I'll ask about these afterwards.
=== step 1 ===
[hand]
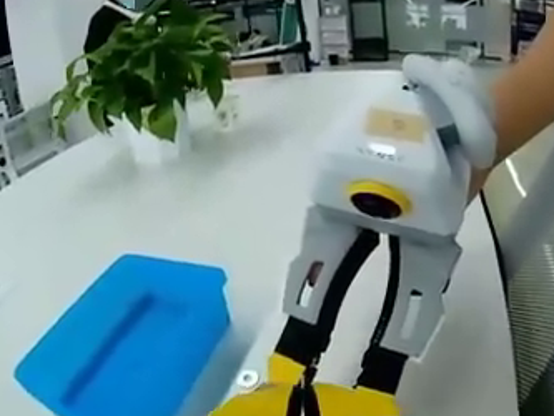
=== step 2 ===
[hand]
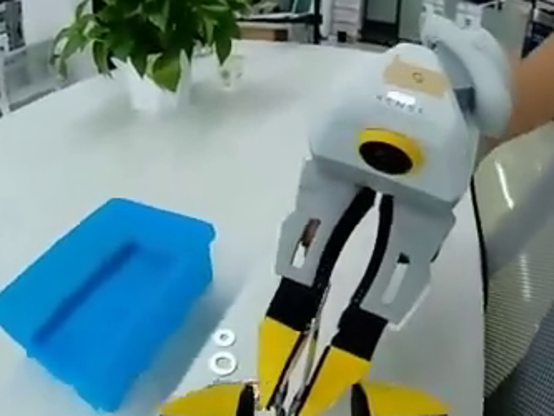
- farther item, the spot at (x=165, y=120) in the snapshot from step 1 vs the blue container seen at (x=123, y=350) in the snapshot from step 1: spot at (x=165, y=120) in the snapshot from step 1
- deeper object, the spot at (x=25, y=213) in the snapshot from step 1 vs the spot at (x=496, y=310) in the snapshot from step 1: spot at (x=25, y=213) in the snapshot from step 1
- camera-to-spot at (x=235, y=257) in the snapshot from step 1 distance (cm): 38.7
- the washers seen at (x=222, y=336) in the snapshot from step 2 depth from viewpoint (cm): 25.3
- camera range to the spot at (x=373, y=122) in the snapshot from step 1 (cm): 13.7
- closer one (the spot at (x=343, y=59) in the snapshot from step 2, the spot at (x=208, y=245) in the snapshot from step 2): spot at (x=208, y=245) in the snapshot from step 2
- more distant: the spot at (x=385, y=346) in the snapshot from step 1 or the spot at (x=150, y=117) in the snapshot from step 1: spot at (x=150, y=117) in the snapshot from step 1
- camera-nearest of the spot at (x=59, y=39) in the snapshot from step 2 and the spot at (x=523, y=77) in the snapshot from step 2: spot at (x=523, y=77) in the snapshot from step 2
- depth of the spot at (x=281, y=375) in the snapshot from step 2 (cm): 16.0
